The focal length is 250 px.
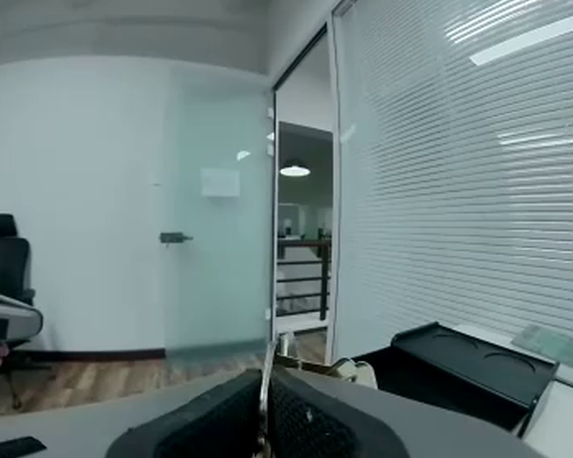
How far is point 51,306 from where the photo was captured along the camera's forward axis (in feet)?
4.295

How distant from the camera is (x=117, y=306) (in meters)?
1.517

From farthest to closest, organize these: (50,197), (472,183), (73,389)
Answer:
(50,197), (73,389), (472,183)

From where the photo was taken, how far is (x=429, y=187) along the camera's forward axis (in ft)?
2.534

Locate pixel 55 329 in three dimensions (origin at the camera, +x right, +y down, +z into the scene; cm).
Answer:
(-172.6, 73.6, 130.7)

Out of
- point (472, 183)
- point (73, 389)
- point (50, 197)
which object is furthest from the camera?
point (50, 197)

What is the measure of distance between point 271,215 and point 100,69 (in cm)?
187.8

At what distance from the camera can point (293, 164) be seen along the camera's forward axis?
8.079ft

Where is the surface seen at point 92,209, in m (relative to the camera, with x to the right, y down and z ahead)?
(-1.381, -0.163, 1.471)

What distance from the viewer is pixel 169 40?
173.3cm

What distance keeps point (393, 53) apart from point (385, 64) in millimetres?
61

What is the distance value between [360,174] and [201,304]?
1427mm

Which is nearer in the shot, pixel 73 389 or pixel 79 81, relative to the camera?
pixel 73 389

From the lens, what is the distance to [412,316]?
792mm

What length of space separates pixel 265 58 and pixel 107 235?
81.60 inches

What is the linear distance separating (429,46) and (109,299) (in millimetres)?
2278

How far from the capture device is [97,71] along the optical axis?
1.483 meters

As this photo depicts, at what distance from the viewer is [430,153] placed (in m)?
0.765

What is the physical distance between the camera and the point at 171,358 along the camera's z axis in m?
1.612

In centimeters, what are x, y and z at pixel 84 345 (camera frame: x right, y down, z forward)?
(-151.4, 87.2, 139.3)

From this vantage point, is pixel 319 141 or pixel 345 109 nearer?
pixel 345 109

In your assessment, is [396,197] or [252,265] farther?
[252,265]

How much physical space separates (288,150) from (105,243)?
1839 mm
